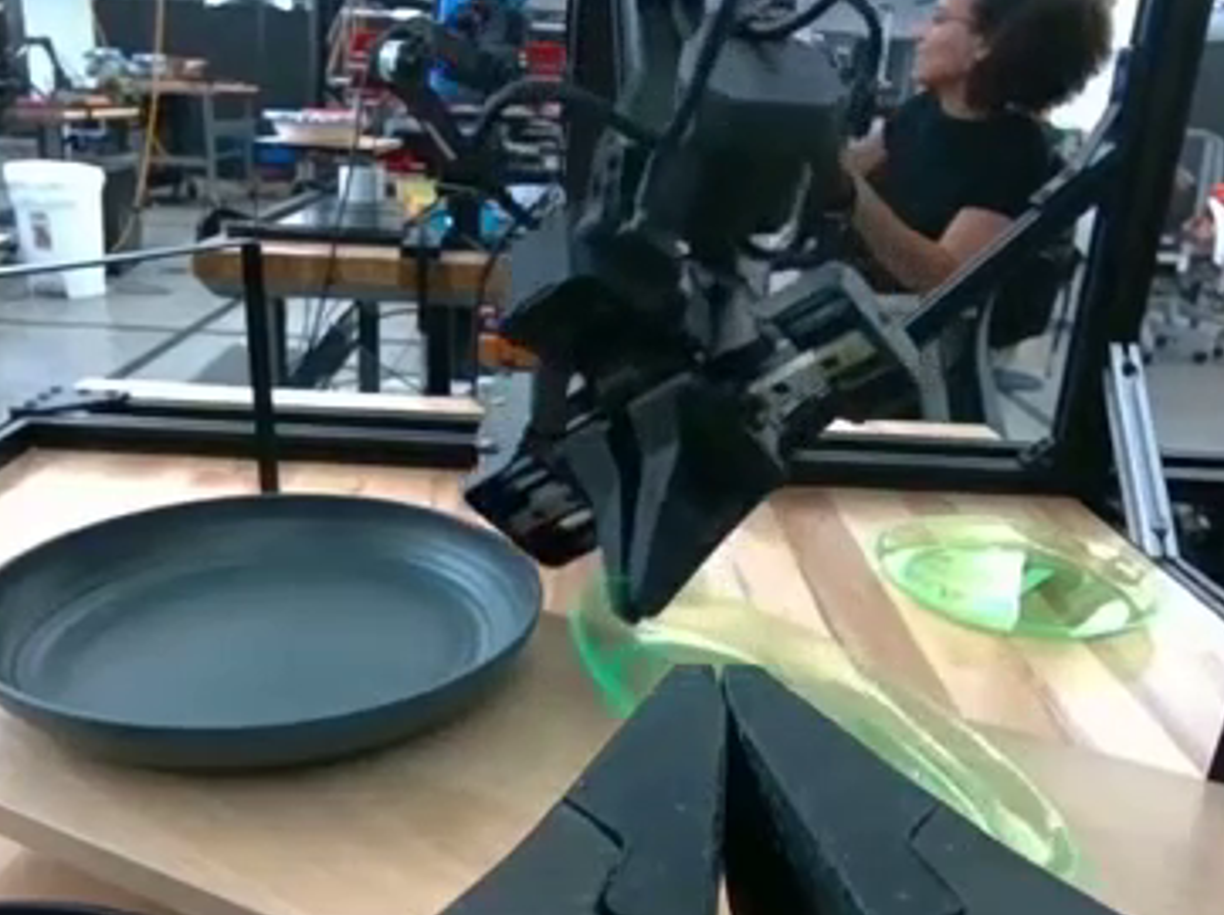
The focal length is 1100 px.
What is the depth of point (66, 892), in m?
0.358
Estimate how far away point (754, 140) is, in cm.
40.7
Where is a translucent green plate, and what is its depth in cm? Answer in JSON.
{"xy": [1022, 581], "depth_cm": 65.8}
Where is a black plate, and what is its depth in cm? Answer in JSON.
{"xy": [232, 632], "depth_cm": 42.4}
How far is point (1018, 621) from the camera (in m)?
0.604
